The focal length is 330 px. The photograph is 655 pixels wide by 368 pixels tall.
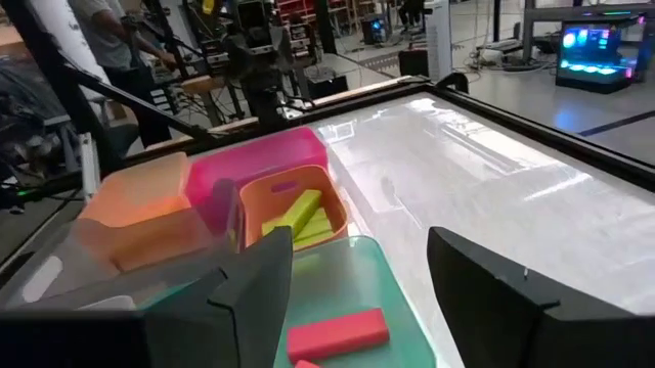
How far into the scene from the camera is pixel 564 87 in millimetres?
2416

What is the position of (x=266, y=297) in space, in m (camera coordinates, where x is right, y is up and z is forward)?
(-0.014, -0.025, 0.074)

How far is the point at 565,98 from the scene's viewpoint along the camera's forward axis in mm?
2241

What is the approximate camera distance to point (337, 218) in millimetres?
341

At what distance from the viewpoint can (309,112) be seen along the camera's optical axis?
0.750m

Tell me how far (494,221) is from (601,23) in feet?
8.464

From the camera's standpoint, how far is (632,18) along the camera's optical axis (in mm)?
1973

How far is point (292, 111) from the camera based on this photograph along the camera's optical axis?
766mm

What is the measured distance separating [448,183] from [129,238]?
15.61 inches

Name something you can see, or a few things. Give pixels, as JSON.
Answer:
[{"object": "person", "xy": [102, 30]}]

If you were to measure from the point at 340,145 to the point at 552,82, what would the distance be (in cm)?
269.3

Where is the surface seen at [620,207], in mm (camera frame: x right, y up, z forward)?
(287, -22, 321)

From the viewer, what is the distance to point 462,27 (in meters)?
3.727

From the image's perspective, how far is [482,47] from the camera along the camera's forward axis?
3.259 meters

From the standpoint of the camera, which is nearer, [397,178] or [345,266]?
[345,266]

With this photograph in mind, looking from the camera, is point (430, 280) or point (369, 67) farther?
point (369, 67)

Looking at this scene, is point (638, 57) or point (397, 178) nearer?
point (397, 178)

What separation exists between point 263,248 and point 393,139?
1.663ft
